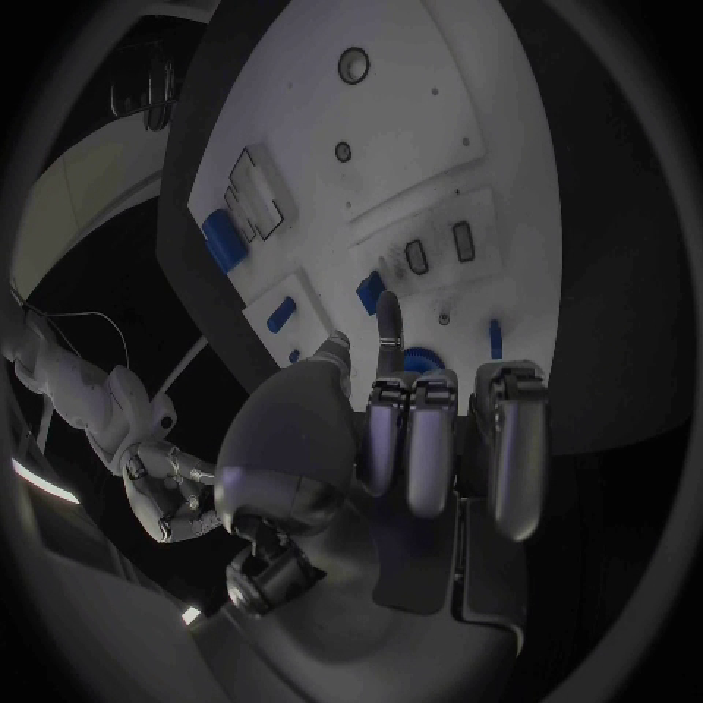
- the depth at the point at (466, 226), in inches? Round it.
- 5 in
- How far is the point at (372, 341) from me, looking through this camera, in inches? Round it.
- 9 in
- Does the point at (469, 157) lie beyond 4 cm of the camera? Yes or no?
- yes
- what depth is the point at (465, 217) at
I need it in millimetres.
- 113 mm
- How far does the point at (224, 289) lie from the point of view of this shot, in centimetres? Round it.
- 27 cm
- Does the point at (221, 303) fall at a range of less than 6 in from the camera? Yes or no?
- no
